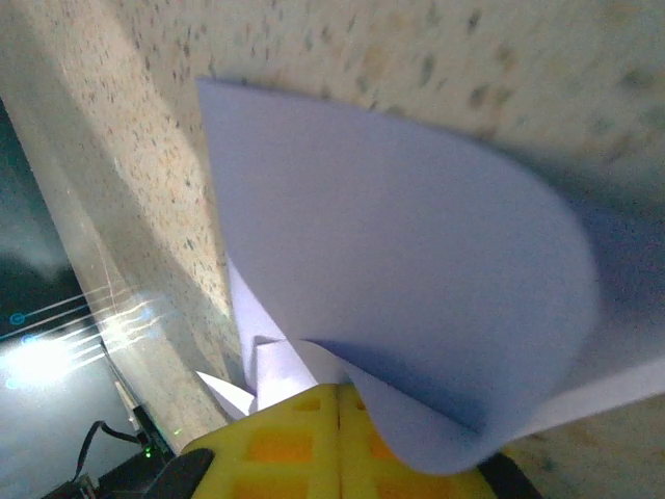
What's the range from the camera to pixel [271, 334], in cm? No need to be exact. Say it as you would aloud. -> eleven centimetres
Give me the range from the camera to pixel [472, 311]. Use cm. No need to be exact. Say it as you would aloud. -> six centimetres
Length of the straight line joining pixel [271, 334] and pixel [265, 16], in cm? No need to be exact. Say it as you would aloud. -> seven centimetres
Can you estimate how far pixel [235, 298] is from pixel [489, 455], in cm? No need to be exact. Say it as you would aloud. -> eight centimetres
Let me check the distance from pixel [472, 311] to pixel [44, 481]. Use cm. No need to be exact. Say it as you would aloud. -> eighty-six centimetres
camera to pixel [380, 257] distance pls
Use cm. No need to be exact. Say it as you would aloud. -> seven centimetres
Does pixel [489, 455] lie beyond 3.1 centimetres of the camera? -> yes
depth of pixel [44, 481]
Use cm. No need to be exact. Say it as you would aloud. -> sixty-six centimetres
